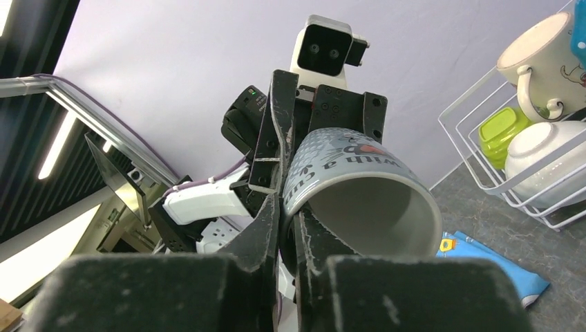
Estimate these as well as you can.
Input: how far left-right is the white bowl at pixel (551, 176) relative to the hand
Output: 29.5cm right
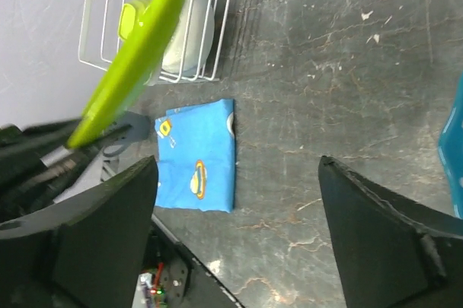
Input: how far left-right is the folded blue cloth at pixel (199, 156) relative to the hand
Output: 5.8cm left
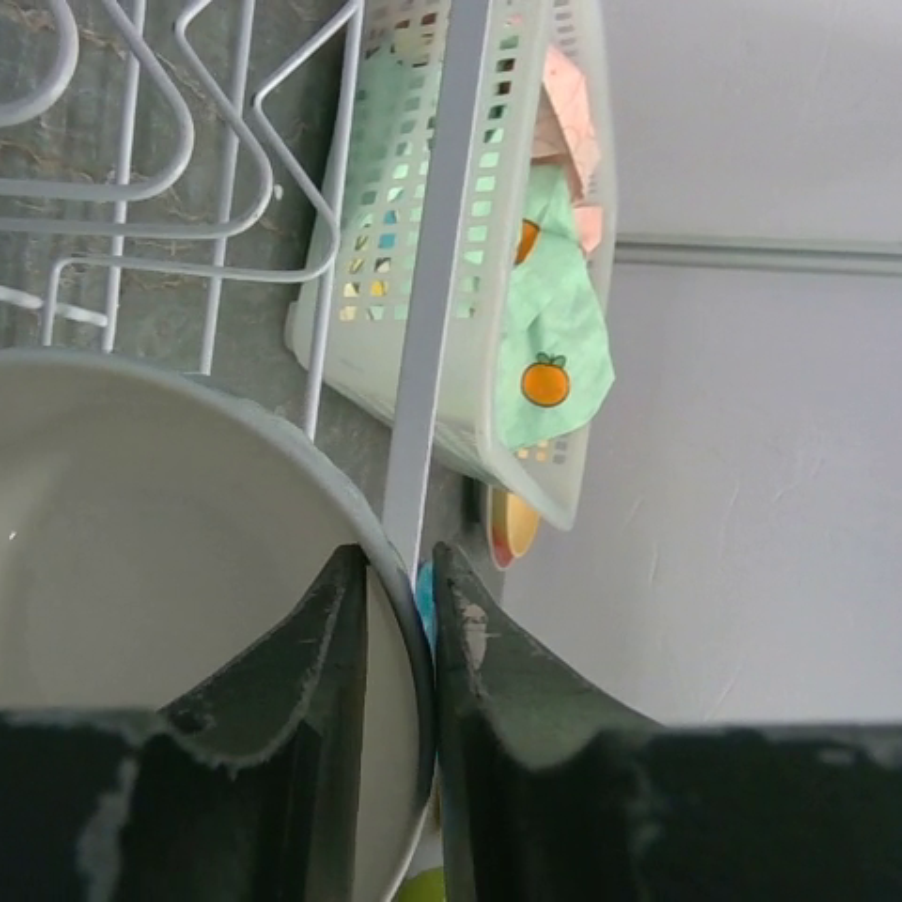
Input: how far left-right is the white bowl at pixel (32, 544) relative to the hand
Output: 7.1cm left
